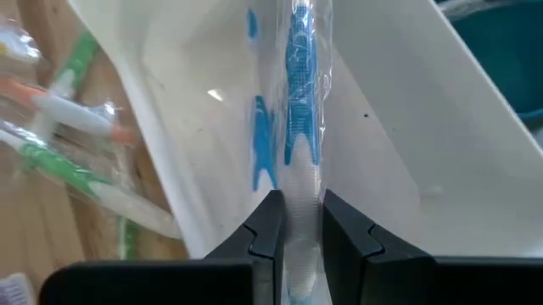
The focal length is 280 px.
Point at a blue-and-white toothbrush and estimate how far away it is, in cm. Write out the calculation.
Position in the image: (300, 174)
Endpoints: (284, 152), (319, 152)
Size in pixels = 319 - 284 = 35 px
Actual size ≈ 1.2 cm
Distance from the camera = focal length · actual size / size in pixels = 280 · 1.2 / 35 = 9.6 cm
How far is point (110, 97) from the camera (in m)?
0.187
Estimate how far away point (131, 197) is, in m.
0.164
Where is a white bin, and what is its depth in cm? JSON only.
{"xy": [427, 169], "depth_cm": 17.1}
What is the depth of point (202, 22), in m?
0.180
